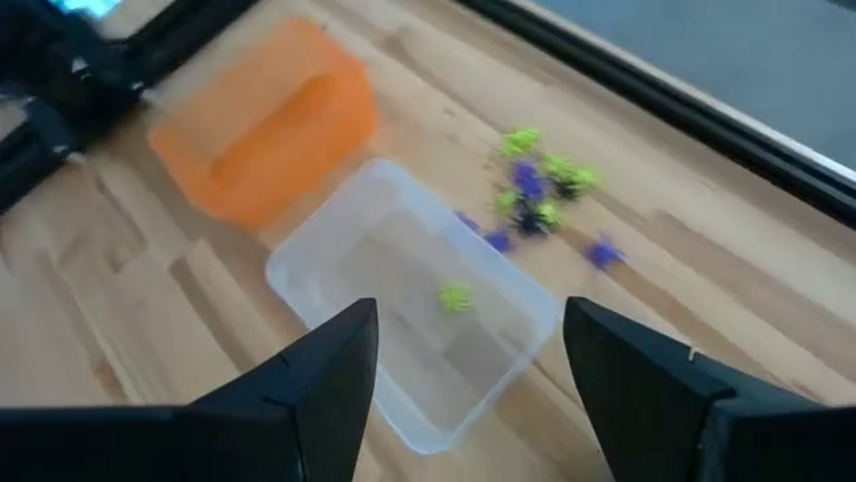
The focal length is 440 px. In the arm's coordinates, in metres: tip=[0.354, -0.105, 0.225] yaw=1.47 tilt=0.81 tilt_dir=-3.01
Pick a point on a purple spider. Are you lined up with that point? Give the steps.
Purple spider: pixel (605, 255)
Going straight down, the gripper lands at: (525, 393)
Error right in the image ≈ 0.069 m
Error up in the image ≈ 0.102 m
Image right, in the arm's axes = (cos(yaw), sin(yaw)) = (cos(1.47), sin(1.47)) = (0.101, 0.995)
Image up, in the arm's axes = (-sin(yaw), cos(yaw)) = (-0.995, 0.101)
Move = error right · image right + error up · image up = 0.069 · (0.101, 0.995) + 0.102 · (-0.995, 0.101) = (-0.095, 0.079) m
Target = tip + move = (0.354, -0.105) + (-0.095, 0.079) = (0.259, -0.026) m
Distance to move = √((-0.095)² + 0.079²) = 0.124 m
Lined up (within 0.02 m)? 0.124 ≥ 0.02, so no
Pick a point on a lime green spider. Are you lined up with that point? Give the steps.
Lime green spider: pixel (456, 301)
Going straight down, the gripper lands at: (525, 393)
Error right in the image ≈ -0.049 m
Error up in the image ≈ 0.070 m
Image right, in the arm's axes = (cos(yaw), sin(yaw)) = (cos(1.47), sin(1.47)) = (0.101, 0.995)
Image up, in the arm's axes = (-sin(yaw), cos(yaw)) = (-0.995, 0.101)
Move = error right · image right + error up · image up = -0.049 · (0.101, 0.995) + 0.070 · (-0.995, 0.101) = (-0.075, -0.042) m
Target = tip + move = (0.354, -0.105) + (-0.075, -0.042) = (0.279, -0.147) m
Distance to move = √((-0.075)² + (-0.042)²) = 0.086 m
Lined up (within 0.02 m)? 0.086 ≥ 0.02, so no
